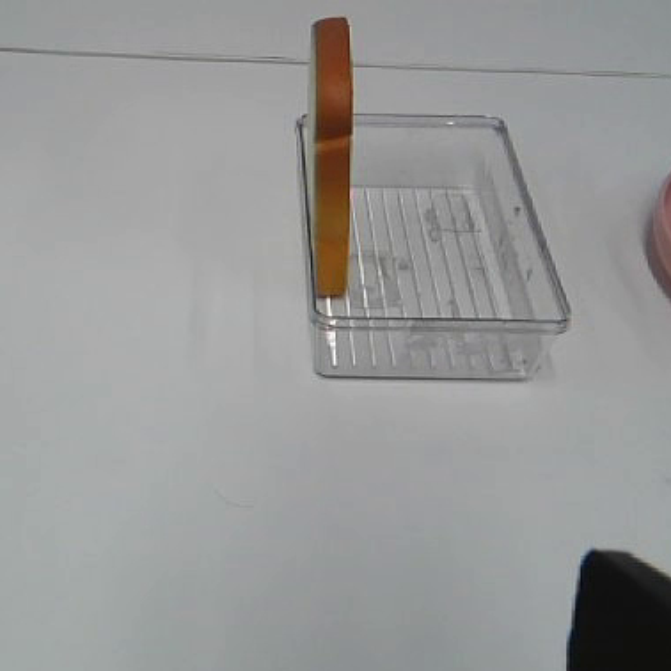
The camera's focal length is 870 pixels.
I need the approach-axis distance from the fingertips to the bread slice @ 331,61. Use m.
0.381 m
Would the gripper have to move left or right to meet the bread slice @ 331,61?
Right
